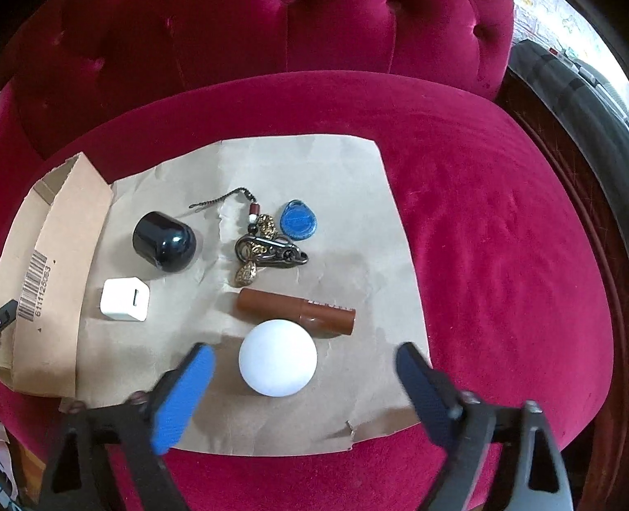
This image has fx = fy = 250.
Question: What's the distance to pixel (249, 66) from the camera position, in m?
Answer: 0.32

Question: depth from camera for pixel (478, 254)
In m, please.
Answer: 0.18

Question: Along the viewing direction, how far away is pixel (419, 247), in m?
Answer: 0.18

